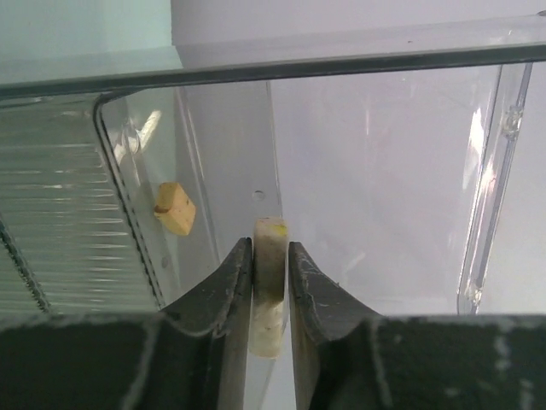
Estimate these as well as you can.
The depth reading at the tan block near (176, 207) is 21.7 cm.
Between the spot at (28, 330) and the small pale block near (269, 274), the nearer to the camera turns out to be the spot at (28, 330).
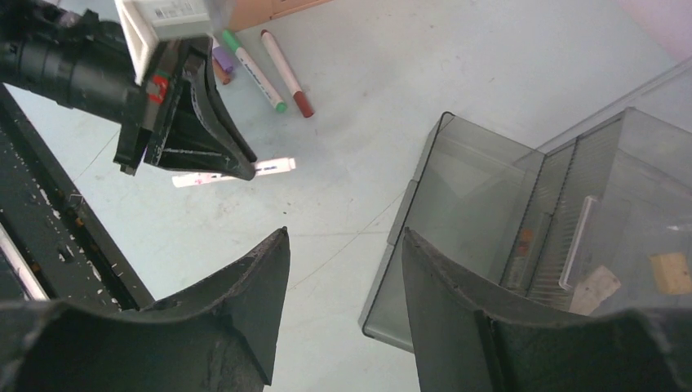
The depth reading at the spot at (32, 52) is 20.0 cm.
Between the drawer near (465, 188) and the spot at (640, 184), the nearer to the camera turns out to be the spot at (640, 184).
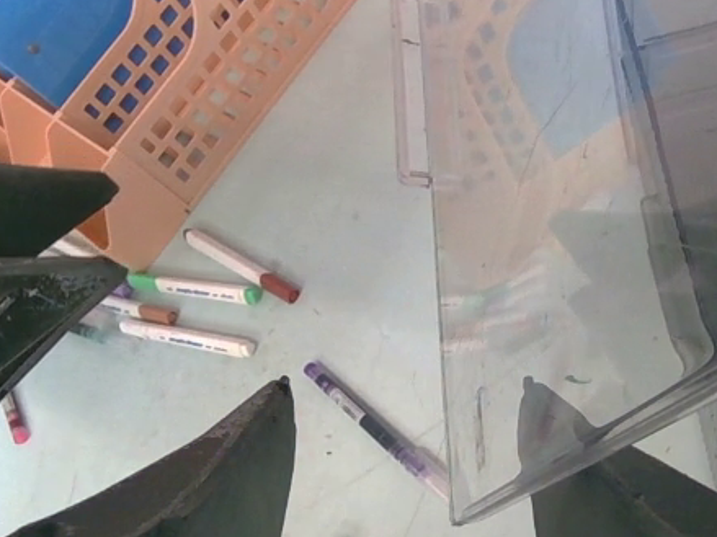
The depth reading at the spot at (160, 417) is 51.8 cm.
